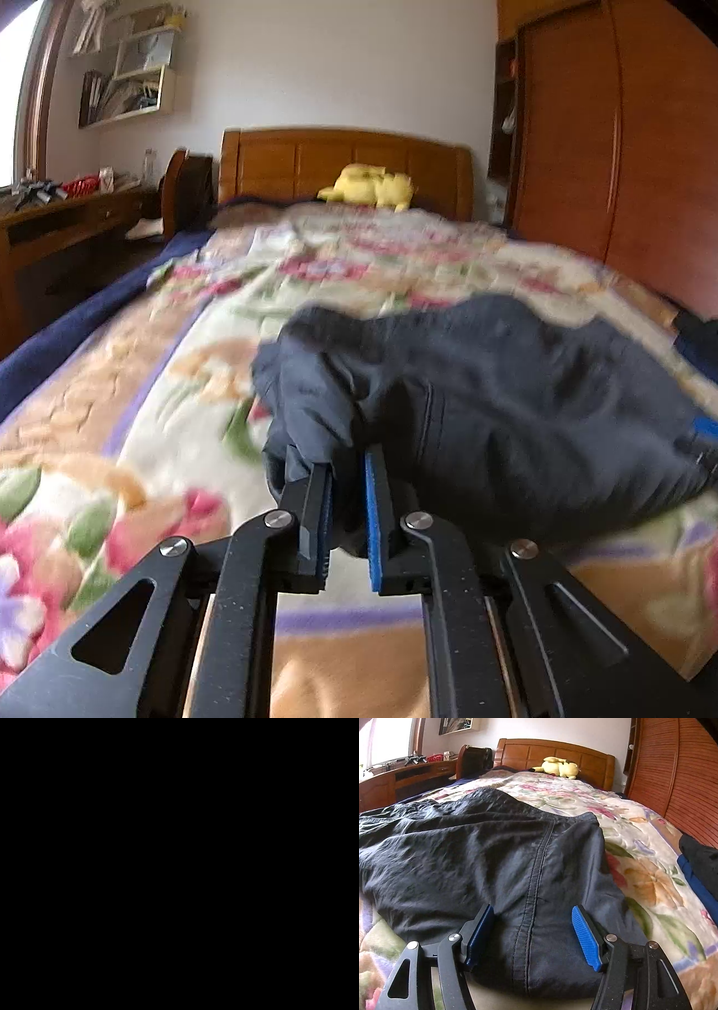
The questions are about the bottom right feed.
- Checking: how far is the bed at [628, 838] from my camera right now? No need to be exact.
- 40cm.
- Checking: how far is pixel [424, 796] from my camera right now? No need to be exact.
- 52cm.
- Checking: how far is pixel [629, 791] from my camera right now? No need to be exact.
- 125cm.
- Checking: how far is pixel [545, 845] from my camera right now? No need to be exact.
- 19cm.
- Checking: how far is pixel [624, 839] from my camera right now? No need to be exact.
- 38cm.
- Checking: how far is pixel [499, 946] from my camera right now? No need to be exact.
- 10cm.
